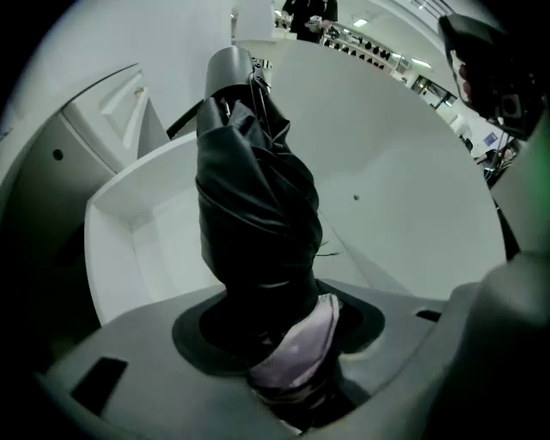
the depth at the spot at pixel (x=320, y=158)? Roughly is fine. Reply in plain English.
=> 152 mm.
Which one is more distant from the lens: the spot at pixel (x=184, y=187) or the spot at pixel (x=369, y=144)? Reply in plain English.
=> It would be the spot at pixel (x=184, y=187).
How far away from the viewer does the spot at pixel (x=322, y=252) sit? Roughly is fine. Reply in plain English.
=> I'd say 178 mm.
Depth of the spot at pixel (x=317, y=168) from the viewer? Roughly is fine. Reply in plain English.
=> Looks like 165 mm.
